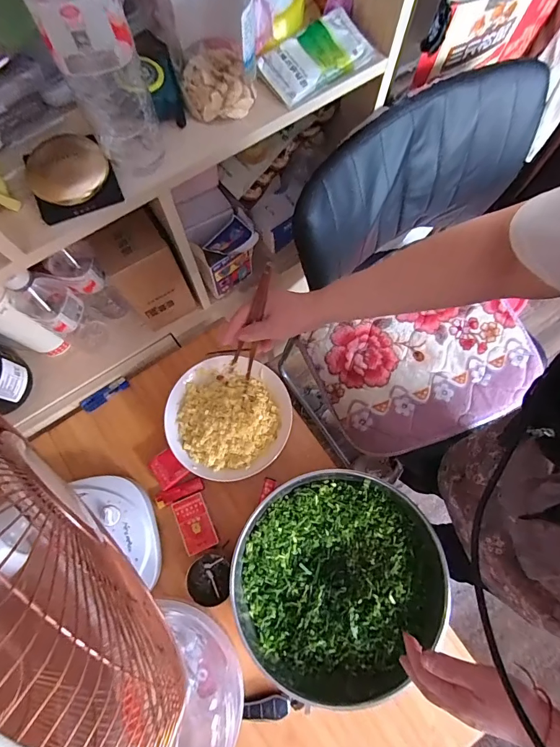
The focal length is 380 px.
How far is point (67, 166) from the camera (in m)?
0.37
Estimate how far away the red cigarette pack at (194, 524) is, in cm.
61.8
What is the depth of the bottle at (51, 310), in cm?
57.0
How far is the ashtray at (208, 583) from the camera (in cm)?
60.6
